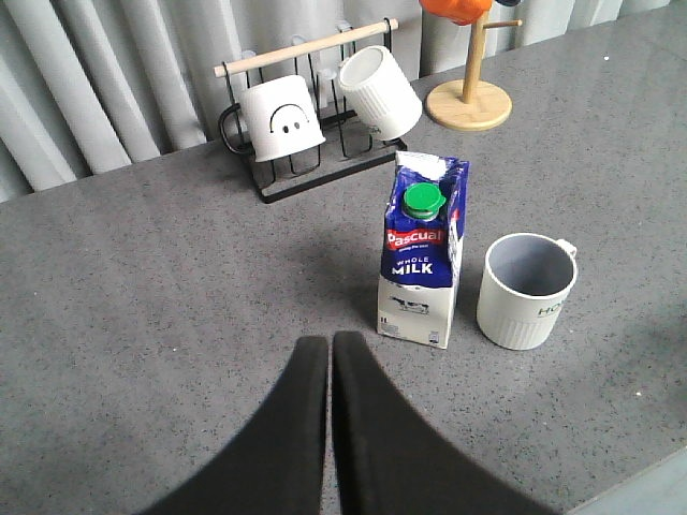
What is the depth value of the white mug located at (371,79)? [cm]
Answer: 63.7
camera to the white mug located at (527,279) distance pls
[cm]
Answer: 56.1
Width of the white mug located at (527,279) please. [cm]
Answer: 7.7
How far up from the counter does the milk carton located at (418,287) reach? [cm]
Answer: 19.5
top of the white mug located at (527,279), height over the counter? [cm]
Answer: 9.5
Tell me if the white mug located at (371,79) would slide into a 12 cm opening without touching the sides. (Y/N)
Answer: Y
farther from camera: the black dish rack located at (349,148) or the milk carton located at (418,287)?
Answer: black dish rack
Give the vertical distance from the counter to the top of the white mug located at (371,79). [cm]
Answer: 15.8
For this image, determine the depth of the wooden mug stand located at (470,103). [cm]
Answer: 83.6
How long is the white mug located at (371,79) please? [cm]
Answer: 11.7
